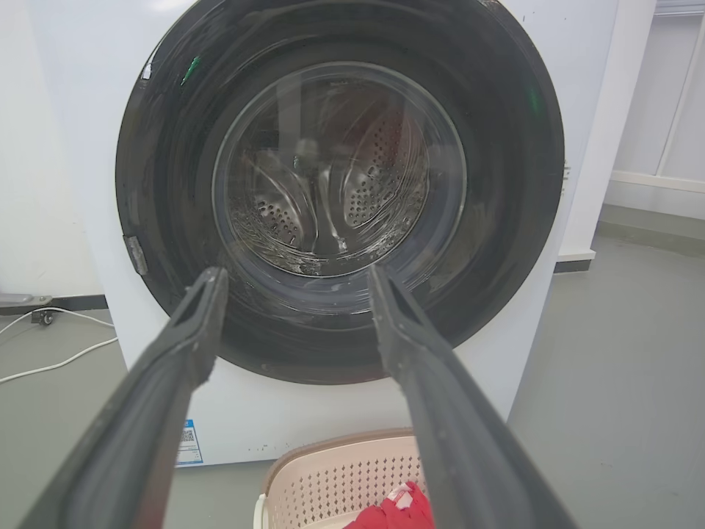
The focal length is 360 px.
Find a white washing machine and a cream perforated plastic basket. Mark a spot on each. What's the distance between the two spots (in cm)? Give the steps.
White washing machine: pixel (325, 138), depth ≈ 44.8 cm
Cream perforated plastic basket: pixel (335, 476), depth ≈ 54.0 cm
Offset in the image plane ≈ 48.1 cm
Depth offset = 54.0 - 44.8 = 9.2 cm
Total distance = √(offset in the image plane² + depth offset²) = √(48.1² + 9.2²) = 49.0 cm
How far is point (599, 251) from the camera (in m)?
1.375
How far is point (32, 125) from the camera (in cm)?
90.5
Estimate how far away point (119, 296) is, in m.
0.471
